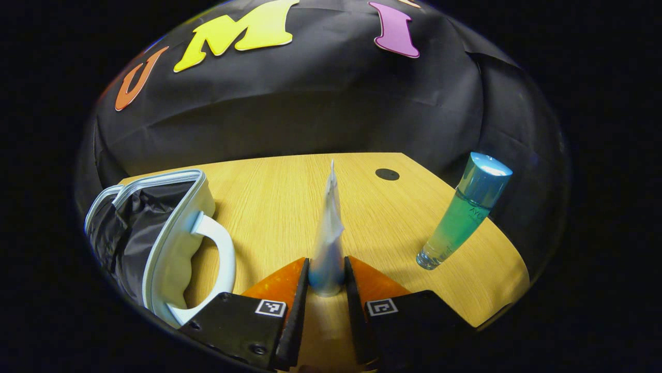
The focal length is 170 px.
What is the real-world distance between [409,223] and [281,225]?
17.3 cm

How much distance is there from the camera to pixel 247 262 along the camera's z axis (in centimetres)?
14.4

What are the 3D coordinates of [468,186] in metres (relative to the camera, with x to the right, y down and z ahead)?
(0.094, -0.001, 0.082)

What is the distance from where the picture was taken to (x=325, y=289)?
104 mm

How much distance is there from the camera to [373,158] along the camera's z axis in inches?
15.45

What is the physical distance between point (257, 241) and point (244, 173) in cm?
20.1

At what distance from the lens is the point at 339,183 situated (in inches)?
11.38

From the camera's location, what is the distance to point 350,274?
0.342 feet

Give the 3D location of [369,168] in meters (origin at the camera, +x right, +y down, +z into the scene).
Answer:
(0.082, -0.048, 0.343)

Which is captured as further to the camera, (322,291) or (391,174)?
(391,174)

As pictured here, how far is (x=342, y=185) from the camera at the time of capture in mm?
281

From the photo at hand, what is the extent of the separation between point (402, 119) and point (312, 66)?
0.904 ft

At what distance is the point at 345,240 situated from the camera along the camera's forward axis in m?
0.181

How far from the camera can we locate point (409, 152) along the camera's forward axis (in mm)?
439

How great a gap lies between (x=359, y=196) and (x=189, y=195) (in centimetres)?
23.8

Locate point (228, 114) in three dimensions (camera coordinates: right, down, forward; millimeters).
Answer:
(-236, -193, 290)

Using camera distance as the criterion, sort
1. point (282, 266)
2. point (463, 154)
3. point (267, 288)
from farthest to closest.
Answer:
point (463, 154) > point (282, 266) > point (267, 288)

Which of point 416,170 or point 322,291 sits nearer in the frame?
point 322,291

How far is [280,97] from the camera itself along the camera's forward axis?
0.298 m

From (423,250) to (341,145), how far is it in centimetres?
33.3

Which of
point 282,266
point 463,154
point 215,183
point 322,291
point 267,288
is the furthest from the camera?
point 463,154

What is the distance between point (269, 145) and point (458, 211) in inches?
15.34
